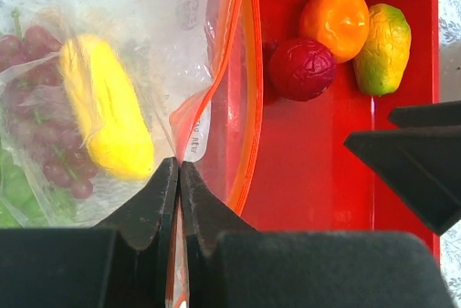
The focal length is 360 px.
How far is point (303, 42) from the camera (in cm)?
35.9
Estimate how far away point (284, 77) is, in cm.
36.1
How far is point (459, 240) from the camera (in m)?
0.562
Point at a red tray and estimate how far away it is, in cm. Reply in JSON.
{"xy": [308, 168], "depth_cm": 42.6}
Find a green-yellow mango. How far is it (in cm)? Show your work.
Pixel: (382, 47)
Edges: (370, 94), (396, 8)
Size in pixels = √((396 − 370)² + (94 − 8)²) = 90 px
Real size ≈ 10.4 cm
Distance from the camera = focal length × real size ÷ size in pixels = 360 × 10.4 ÷ 90 = 41.6 cm
